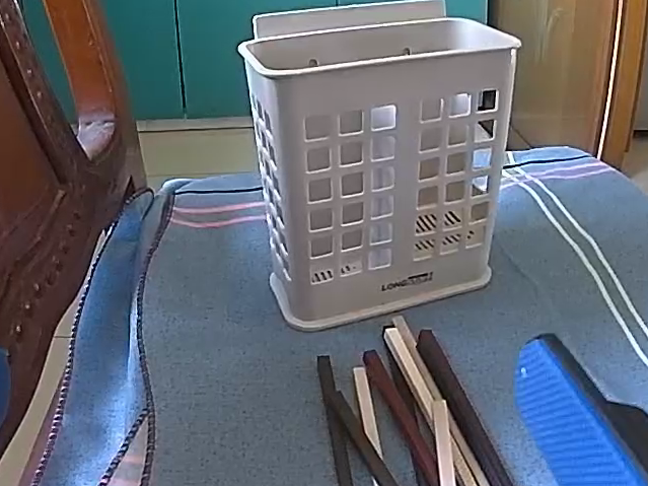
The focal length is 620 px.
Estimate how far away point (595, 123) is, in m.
1.07
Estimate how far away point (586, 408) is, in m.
0.08
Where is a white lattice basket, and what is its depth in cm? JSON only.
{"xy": [380, 184], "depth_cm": 31.8}
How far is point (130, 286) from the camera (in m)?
0.36
